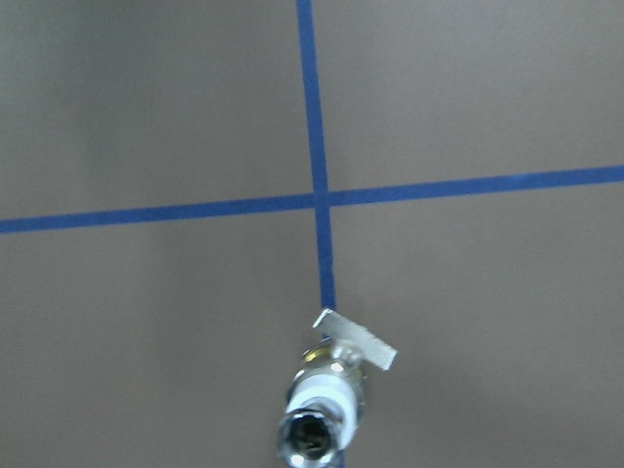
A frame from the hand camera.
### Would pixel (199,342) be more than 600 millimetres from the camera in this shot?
no

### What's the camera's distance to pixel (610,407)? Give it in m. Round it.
0.29 metres.

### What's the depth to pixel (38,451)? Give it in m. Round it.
Pixel (38,451) sits about 0.35 metres away.

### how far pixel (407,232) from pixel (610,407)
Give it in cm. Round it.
It comes to 17 centimetres.

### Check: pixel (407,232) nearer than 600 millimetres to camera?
yes

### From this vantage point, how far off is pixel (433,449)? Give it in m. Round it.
Its depth is about 0.31 metres.

